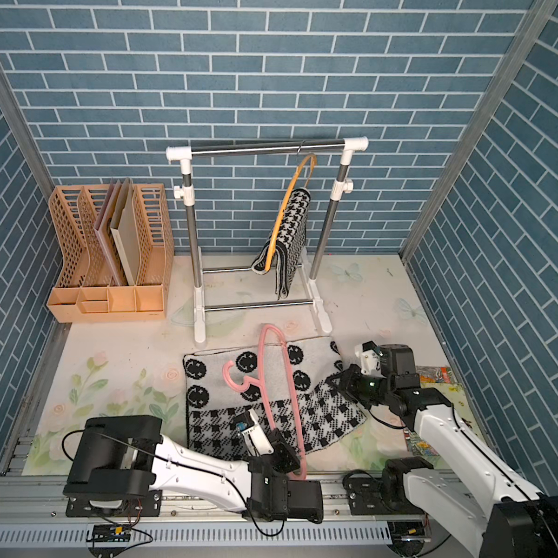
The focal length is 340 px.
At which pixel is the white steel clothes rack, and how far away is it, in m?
(323, 319), 1.012 m
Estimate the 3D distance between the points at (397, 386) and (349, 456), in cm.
25.7
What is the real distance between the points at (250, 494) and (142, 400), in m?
0.468
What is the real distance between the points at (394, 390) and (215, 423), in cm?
41.7
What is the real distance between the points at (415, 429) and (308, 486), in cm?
21.1
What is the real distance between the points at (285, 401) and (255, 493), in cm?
35.8
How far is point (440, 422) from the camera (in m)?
0.555
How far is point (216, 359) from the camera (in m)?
0.946
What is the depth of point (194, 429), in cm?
82.1
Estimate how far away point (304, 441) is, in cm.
80.4
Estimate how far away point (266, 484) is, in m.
0.540
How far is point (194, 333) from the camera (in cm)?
97.2
